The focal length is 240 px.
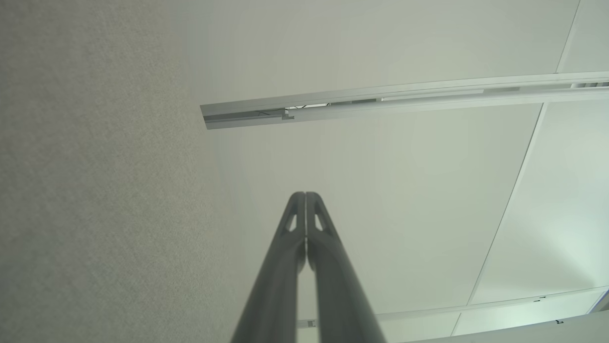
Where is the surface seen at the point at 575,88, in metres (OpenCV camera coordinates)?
(0.833, -0.256, 0.692)

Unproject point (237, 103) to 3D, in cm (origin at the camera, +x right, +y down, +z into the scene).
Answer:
(-18.3, -18.7, 67.8)

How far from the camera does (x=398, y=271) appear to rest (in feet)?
3.247

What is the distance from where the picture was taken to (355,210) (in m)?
0.849

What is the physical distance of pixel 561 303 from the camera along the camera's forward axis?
45.52 inches

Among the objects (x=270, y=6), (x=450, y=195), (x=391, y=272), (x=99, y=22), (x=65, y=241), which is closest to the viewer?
(x=65, y=241)

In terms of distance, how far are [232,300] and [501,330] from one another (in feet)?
5.214

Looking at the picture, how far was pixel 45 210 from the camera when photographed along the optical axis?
0.408 ft

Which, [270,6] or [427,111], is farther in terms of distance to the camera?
[427,111]

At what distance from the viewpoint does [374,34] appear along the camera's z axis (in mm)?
613

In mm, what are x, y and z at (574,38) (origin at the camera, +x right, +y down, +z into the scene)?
(762, -379, 630)

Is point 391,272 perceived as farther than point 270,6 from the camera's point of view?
Yes

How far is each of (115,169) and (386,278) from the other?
1063mm

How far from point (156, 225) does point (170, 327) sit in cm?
9.5

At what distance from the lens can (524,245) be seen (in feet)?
3.167

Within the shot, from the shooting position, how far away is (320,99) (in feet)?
2.226

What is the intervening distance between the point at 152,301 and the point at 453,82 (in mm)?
805

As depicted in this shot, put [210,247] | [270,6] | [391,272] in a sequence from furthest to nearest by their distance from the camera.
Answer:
1. [391,272]
2. [270,6]
3. [210,247]

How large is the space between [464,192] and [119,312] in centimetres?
96.5

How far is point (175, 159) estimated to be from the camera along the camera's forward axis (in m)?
0.257

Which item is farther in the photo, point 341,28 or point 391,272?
point 391,272

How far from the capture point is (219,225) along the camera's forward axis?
14.09 inches

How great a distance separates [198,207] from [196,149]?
76mm
